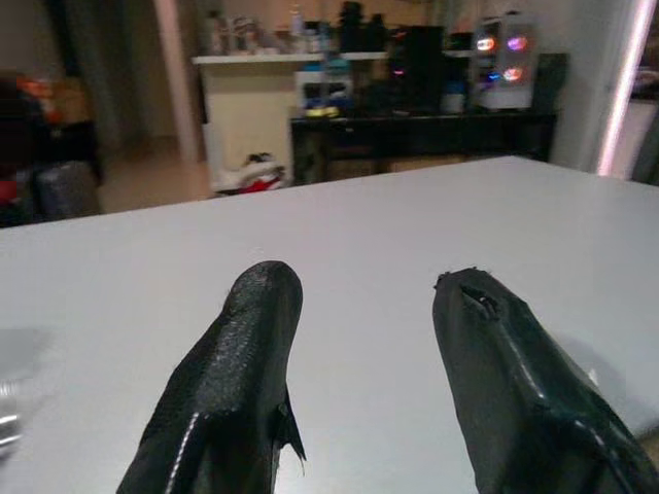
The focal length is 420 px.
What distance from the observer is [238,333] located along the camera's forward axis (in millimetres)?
69

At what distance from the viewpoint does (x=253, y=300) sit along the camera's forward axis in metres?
0.078

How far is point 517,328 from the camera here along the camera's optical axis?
0.069 metres

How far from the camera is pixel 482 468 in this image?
7.2cm

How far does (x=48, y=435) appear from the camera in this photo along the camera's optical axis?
27.7 cm

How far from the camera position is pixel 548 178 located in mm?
897

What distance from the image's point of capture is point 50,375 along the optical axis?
1.083 feet

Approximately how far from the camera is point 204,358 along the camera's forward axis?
0.065m

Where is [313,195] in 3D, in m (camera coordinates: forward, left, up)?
(0.827, 0.036, 0.107)

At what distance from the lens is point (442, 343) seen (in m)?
0.095

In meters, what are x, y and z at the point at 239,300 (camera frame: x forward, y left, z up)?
(0.079, 0.017, -0.010)

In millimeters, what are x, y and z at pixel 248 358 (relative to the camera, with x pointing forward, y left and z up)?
(64, 13, -17)
